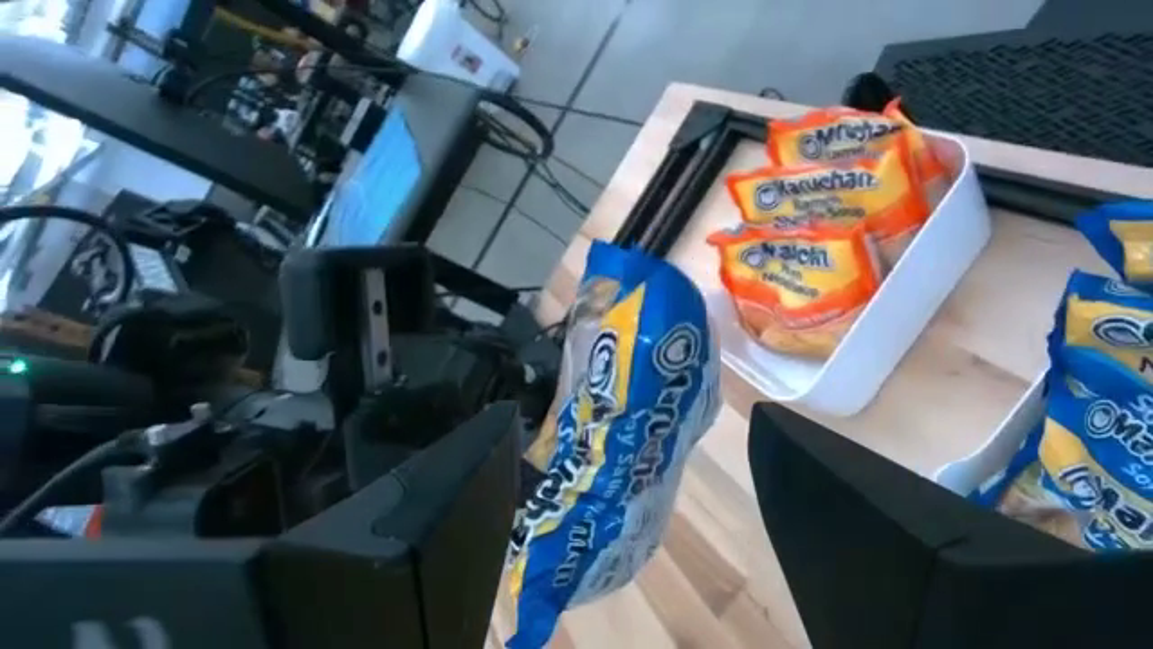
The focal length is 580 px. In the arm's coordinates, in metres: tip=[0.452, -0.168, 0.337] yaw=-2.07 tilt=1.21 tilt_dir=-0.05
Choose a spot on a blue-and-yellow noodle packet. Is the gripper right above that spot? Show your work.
Blue-and-yellow noodle packet: at (1114, 226)
Spot straight below the gripper: (1115, 636)
Gap right in the picture: about 0.090 m
Gap up in the picture: about 0.147 m
Picture right, in the arm's axes = (cos(yaw), sin(yaw)) = (cos(-2.07), sin(-2.07)) = (-0.479, -0.878)
Picture up, in the arm's axes = (-sin(yaw), cos(yaw)) = (0.878, -0.479)
Move = gap right * picture right + gap up * picture up = 0.090 * (-0.479, -0.878) + 0.147 * (0.878, -0.479) = (0.086, -0.149) m
New position = tip + move = (0.452, -0.168) + (0.086, -0.149) = (0.538, -0.317) m
Length of the move = sqrt(0.086^2 + (-0.149)^2) = 0.172 m
Lined up (within 0.02 m)? 0.172 >= 0.02, so no
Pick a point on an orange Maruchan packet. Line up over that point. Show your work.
Orange Maruchan packet: at (798, 273)
Spot straight below the gripper: (1115, 636)
Gap right in the picture: about -0.060 m
Gap up in the picture: about 0.221 m
Picture right, in the arm's axes = (cos(yaw), sin(yaw)) = (cos(-2.07), sin(-2.07)) = (-0.479, -0.878)
Picture up, in the arm's axes = (-sin(yaw), cos(yaw)) = (0.878, -0.479)
Move = gap right * picture right + gap up * picture up = -0.060 * (-0.479, -0.878) + 0.221 * (0.878, -0.479) = (0.223, -0.053) m
New position = tip + move = (0.452, -0.168) + (0.223, -0.053) = (0.675, -0.221) m
Length of the move = sqrt(0.223^2 + (-0.053)^2) = 0.229 m
Lined up before the move (within 0.02 m)? 0.229 >= 0.02, so no
